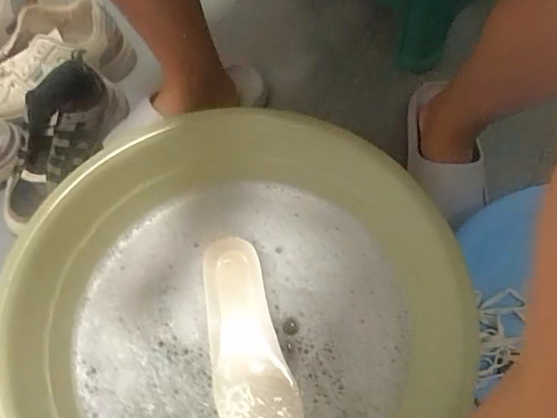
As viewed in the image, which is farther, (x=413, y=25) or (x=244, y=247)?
(x=413, y=25)

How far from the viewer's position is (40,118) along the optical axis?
594 millimetres

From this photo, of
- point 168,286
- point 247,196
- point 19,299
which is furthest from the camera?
point 247,196

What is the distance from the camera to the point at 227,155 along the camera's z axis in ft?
1.634

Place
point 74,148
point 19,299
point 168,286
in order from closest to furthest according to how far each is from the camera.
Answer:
point 19,299 → point 168,286 → point 74,148

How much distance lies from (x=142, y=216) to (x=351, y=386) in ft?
0.926

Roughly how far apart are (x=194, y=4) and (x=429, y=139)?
0.986ft

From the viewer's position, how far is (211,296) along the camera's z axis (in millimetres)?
470

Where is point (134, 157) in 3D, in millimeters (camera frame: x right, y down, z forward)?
(-144, -49, 483)

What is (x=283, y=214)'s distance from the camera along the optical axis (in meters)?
0.518

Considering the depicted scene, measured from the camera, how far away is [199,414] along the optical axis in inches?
16.58

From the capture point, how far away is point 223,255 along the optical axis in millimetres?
486

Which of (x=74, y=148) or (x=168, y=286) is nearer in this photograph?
(x=168, y=286)

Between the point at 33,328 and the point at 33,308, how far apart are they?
0.018m

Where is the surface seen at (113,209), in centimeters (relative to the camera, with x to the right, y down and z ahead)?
(-16.9, 0.3, 48.6)

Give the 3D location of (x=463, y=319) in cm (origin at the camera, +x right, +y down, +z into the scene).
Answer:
(15.6, 9.4, 38.1)

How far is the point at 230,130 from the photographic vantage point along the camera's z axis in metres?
0.488

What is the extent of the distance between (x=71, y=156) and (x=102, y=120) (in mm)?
62

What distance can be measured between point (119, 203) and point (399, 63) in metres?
0.433

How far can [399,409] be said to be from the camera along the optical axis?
0.409m

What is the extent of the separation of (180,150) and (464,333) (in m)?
0.324

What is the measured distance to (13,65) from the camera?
65.6 centimetres

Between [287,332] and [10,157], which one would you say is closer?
[287,332]
